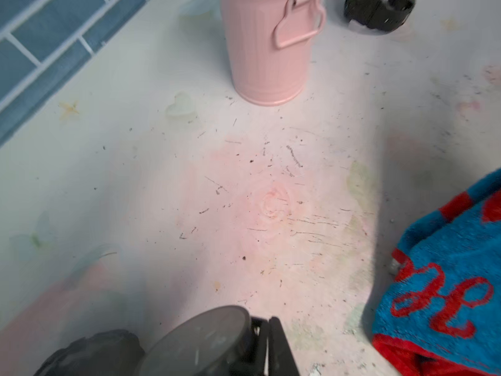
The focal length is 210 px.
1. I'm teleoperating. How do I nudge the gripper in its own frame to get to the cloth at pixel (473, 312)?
0.160 m right / 0.054 m down / 0.044 m forward.
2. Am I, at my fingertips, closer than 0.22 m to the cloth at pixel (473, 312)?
Yes.
